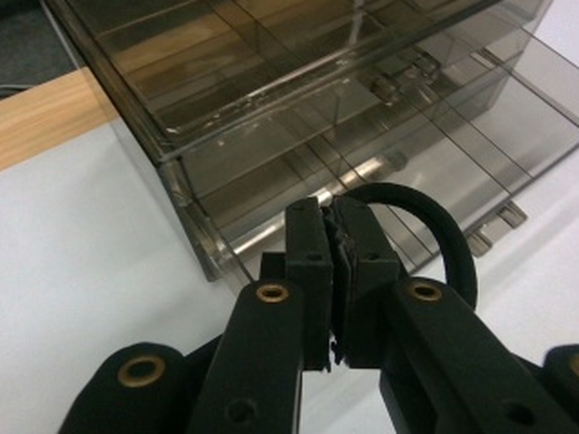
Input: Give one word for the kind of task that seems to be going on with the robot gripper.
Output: Manipulation
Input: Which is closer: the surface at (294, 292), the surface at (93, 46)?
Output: surface at (294, 292)
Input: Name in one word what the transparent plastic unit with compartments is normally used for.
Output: Storage
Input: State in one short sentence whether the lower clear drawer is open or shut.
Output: The lower clear drawer is open.
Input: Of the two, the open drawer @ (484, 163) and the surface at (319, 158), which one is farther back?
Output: open drawer @ (484, 163)
